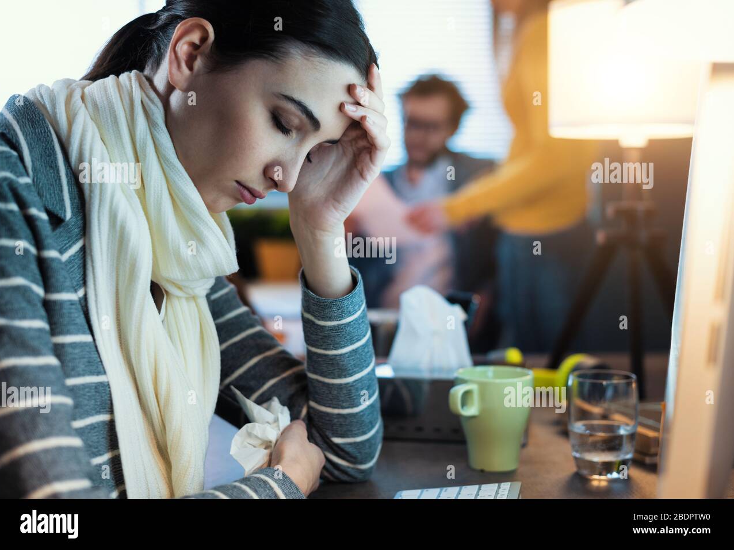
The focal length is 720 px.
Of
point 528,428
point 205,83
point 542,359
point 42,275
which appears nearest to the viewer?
point 42,275

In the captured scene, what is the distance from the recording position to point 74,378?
672 mm

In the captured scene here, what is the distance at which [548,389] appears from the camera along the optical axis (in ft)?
3.94

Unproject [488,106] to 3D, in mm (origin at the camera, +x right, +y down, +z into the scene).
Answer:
(559, -776, 3296)

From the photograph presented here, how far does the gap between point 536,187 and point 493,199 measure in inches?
7.7

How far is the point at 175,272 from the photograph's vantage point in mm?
817

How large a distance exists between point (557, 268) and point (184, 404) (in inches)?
109

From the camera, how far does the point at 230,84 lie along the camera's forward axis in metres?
0.79

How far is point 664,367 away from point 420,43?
5.89 feet

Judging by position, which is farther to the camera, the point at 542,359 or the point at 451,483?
the point at 542,359

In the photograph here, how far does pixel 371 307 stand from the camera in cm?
324

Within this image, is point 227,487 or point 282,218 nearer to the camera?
point 227,487

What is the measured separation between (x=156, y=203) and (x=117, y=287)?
0.36ft

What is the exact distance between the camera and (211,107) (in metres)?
0.80

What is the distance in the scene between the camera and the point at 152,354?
74 centimetres

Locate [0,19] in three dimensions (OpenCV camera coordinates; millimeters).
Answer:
(-819, -571, 1604)

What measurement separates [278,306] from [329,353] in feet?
7.50

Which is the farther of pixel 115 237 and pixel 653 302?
pixel 653 302

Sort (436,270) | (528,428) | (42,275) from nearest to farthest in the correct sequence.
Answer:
(42,275), (528,428), (436,270)

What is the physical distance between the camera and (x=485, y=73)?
3.29 metres

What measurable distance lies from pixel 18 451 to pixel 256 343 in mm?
461

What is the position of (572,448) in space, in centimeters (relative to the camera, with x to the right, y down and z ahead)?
(25, 21, 88)

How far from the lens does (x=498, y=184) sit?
3.28 m
